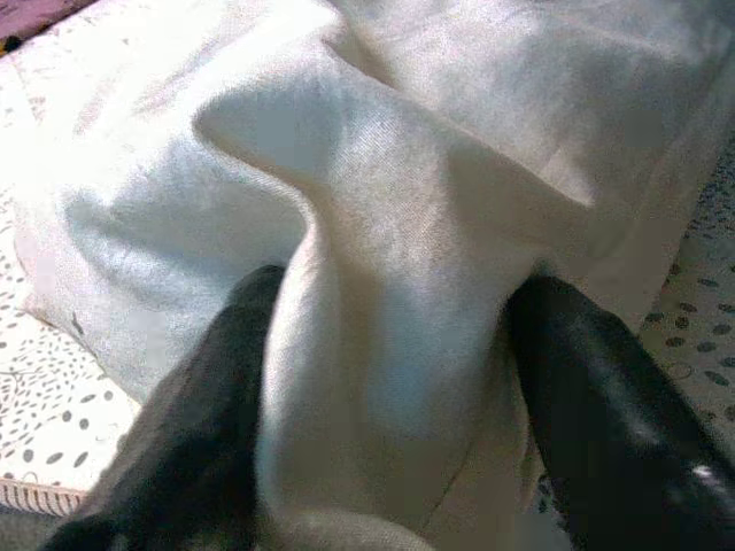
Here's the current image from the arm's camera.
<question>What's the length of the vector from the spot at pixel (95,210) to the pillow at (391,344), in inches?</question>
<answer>2.7 inches</answer>
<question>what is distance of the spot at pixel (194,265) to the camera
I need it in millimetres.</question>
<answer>95 millimetres</answer>
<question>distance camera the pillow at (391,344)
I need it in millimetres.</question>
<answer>79 millimetres</answer>
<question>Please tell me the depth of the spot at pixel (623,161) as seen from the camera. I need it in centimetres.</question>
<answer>11.9 centimetres</answer>
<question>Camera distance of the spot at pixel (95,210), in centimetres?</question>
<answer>9.8 centimetres</answer>
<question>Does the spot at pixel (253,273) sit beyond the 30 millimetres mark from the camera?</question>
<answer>yes</answer>
